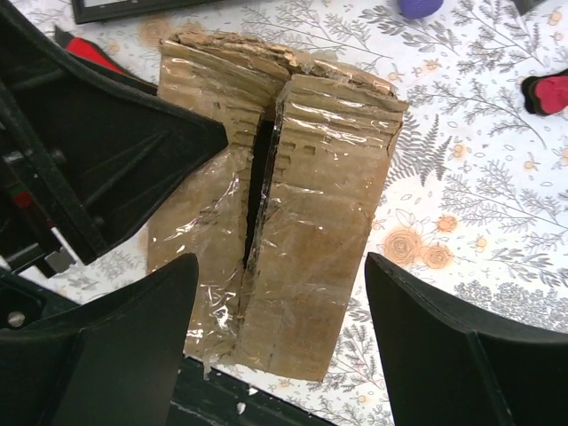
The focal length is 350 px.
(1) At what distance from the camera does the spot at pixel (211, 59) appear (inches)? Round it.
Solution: 6 inches
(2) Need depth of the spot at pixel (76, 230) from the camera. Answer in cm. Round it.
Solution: 12 centimetres
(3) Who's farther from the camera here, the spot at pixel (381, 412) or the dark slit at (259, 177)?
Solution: The spot at pixel (381, 412)
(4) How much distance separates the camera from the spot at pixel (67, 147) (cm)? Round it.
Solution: 12 centimetres
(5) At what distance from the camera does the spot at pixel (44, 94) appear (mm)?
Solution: 105 millimetres
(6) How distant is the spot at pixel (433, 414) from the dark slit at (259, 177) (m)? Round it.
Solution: 0.13 metres
